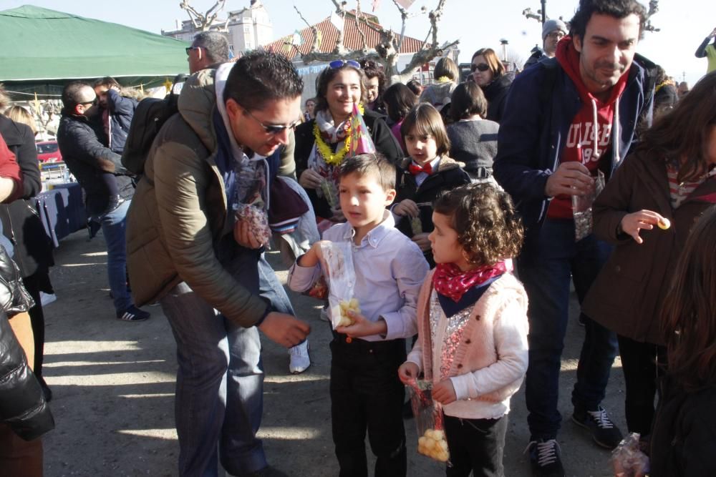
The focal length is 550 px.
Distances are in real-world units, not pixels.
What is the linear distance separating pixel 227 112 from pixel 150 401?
2.23 metres

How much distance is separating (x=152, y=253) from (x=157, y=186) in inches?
11.6

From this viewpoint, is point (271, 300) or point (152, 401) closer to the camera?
point (271, 300)

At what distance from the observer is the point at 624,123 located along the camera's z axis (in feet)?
8.17

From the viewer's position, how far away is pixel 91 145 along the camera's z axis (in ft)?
16.3

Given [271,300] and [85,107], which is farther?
[85,107]

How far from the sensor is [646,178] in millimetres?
2141

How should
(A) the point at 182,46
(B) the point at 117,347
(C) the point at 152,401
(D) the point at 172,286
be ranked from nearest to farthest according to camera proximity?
1. (D) the point at 172,286
2. (C) the point at 152,401
3. (B) the point at 117,347
4. (A) the point at 182,46

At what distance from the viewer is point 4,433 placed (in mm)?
1950

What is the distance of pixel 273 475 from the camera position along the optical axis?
262 centimetres

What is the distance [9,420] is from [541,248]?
2165 millimetres

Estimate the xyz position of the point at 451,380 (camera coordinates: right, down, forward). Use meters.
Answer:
(0.32, 0.49, 1.88)

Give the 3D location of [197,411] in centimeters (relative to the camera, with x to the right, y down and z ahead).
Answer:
(-68, 74, 233)

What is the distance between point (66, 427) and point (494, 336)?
8.71ft

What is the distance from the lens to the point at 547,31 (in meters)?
5.51

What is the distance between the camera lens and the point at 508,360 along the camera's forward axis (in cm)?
190

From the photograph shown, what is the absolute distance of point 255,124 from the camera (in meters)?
2.02

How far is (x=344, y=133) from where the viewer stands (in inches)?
139

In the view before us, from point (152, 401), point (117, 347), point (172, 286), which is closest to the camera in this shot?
point (172, 286)

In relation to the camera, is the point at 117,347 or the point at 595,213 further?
the point at 117,347

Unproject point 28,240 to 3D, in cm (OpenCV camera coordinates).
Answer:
(-192, 1, 321)

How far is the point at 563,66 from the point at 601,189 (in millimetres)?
579

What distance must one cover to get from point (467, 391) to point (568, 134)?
50.9 inches
